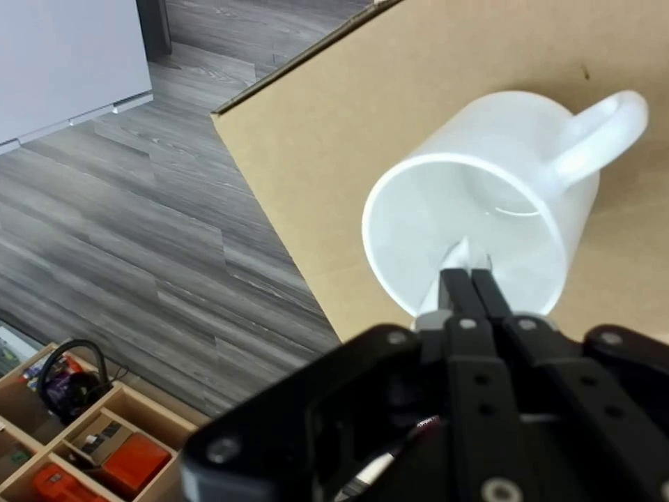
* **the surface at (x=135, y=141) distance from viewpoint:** 2.04 meters
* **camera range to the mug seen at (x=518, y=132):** 0.18 meters
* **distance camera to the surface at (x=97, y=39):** 1.52 meters
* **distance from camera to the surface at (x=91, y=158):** 2.25 meters
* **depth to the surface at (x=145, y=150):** 2.03 meters
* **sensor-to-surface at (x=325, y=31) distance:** 1.40 meters
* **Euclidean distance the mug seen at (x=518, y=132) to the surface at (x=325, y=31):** 1.35 meters
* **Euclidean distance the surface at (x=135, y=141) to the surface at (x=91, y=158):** 0.33 meters
